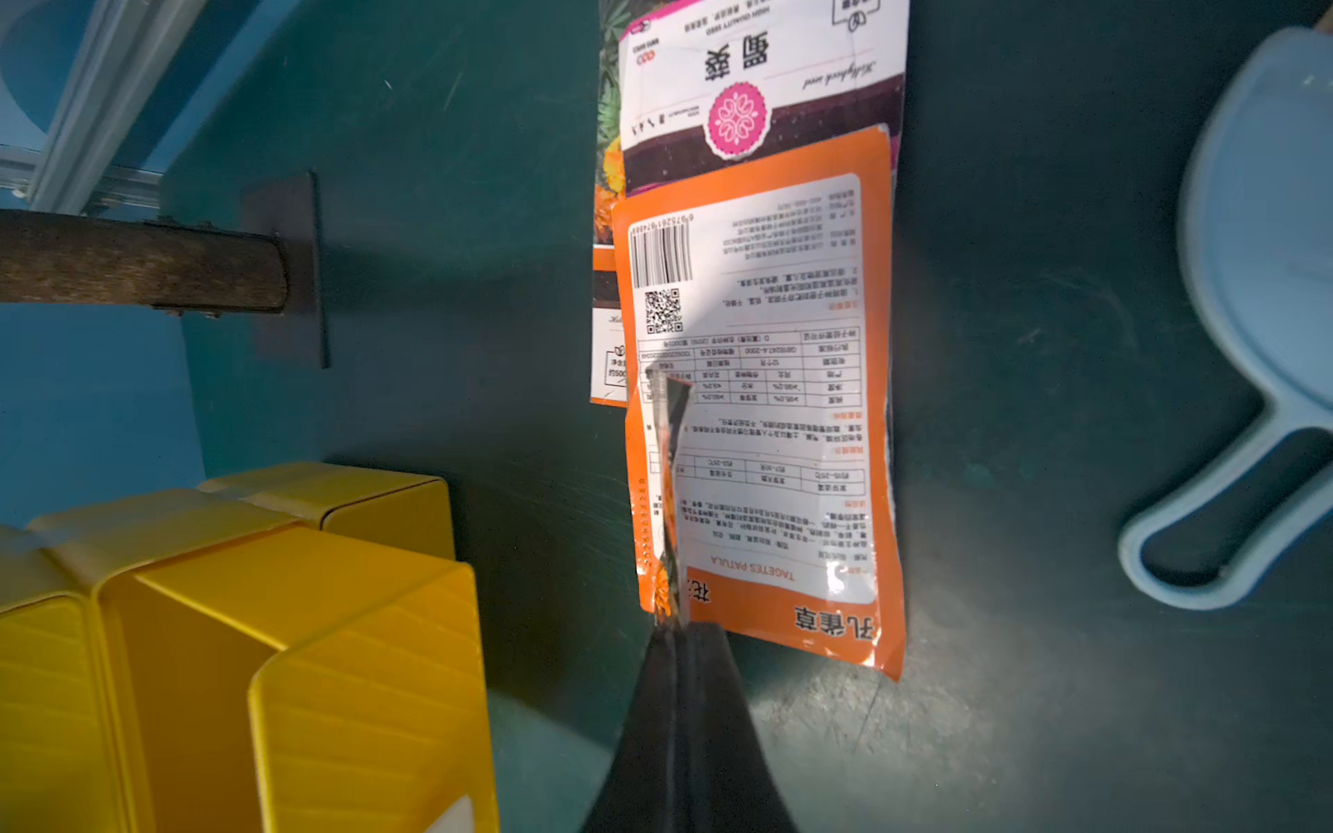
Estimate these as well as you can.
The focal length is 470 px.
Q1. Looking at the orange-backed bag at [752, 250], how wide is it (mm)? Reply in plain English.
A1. The orange-backed bag at [752, 250] measures 108 millimetres across.

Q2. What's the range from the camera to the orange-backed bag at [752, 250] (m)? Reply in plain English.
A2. In this image, the depth of the orange-backed bag at [752, 250] is roughly 0.169 metres.

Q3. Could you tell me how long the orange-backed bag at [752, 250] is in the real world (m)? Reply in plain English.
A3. The span of the orange-backed bag at [752, 250] along its longest direction is 0.173 metres.

